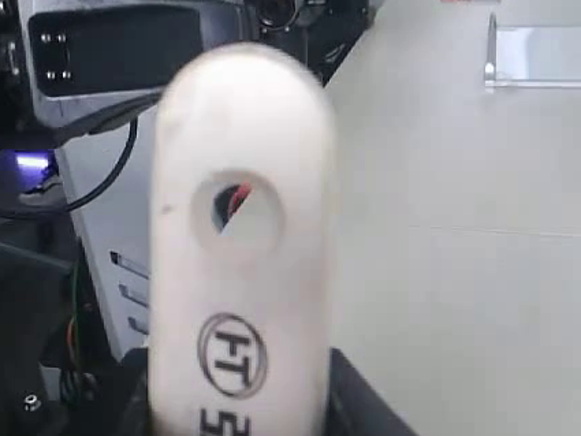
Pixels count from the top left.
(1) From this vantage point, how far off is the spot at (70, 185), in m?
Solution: 1.299 metres
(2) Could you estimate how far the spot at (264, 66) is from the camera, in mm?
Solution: 87 millimetres
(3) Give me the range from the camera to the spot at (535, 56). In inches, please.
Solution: 44.9 inches
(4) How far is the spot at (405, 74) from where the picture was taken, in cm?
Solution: 111.1 centimetres
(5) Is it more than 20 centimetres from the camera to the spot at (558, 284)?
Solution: Yes
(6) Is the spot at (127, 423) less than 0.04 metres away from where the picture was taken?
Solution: No
